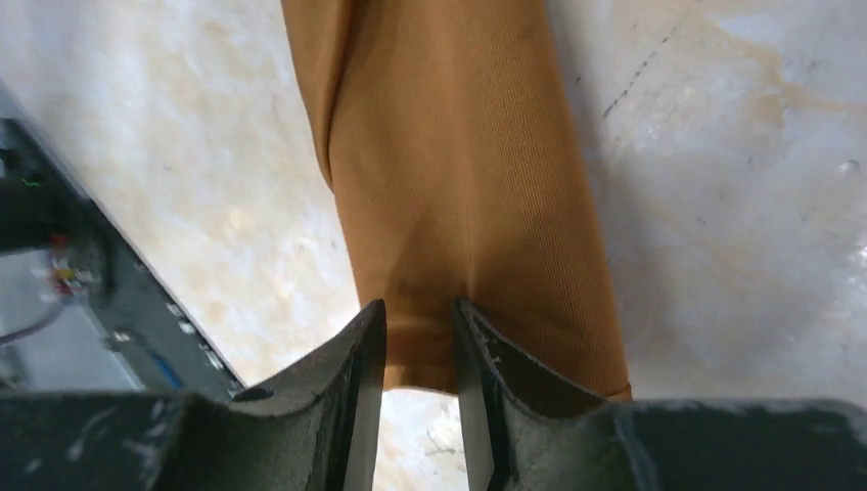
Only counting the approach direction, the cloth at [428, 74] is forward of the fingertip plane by 47 mm.
